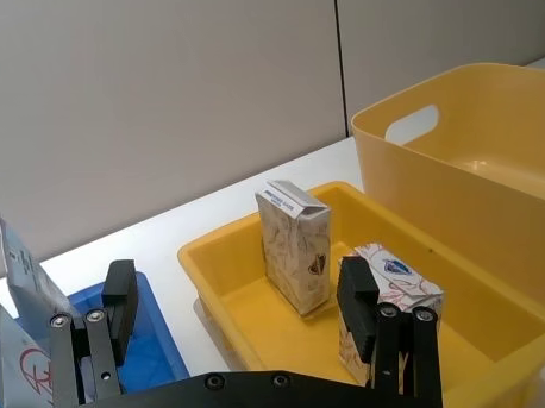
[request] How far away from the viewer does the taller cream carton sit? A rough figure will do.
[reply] It's about 39 centimeters away.
